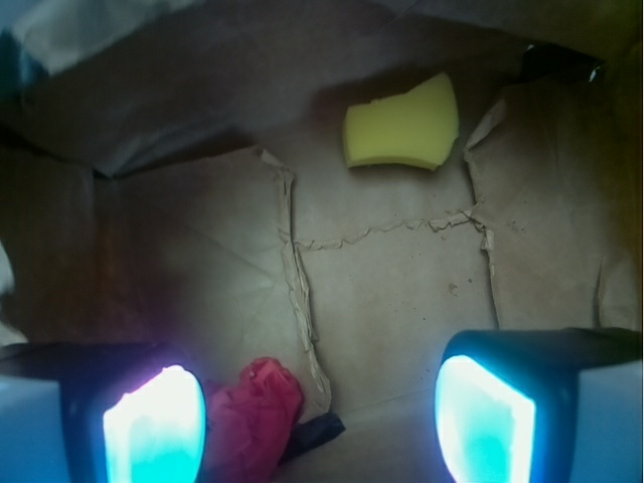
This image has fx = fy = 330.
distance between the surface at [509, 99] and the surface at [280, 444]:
212 mm
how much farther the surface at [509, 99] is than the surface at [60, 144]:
48 mm
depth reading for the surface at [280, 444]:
133 mm
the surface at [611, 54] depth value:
135 mm
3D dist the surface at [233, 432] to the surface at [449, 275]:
137 mm
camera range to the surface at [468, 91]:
186 mm
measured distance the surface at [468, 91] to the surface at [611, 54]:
71 mm
